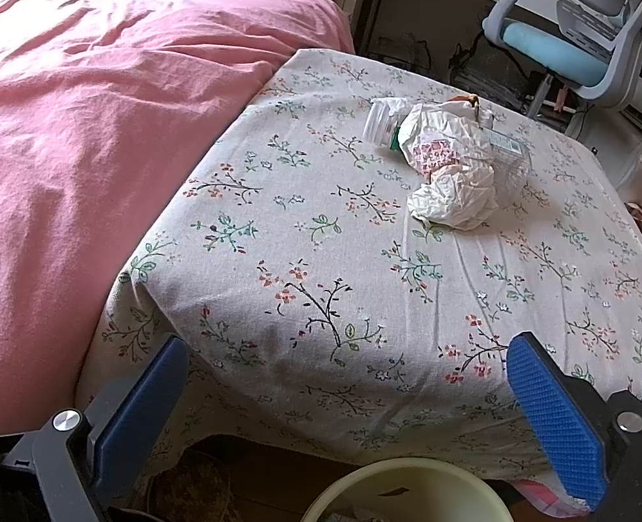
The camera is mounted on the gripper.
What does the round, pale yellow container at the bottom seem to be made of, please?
Plastic

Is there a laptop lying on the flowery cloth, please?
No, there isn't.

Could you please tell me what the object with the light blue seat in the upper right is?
An office chair

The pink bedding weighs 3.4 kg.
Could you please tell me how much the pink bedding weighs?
The pink bedding weighs 3.4 kg.

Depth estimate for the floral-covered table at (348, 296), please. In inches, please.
9.6

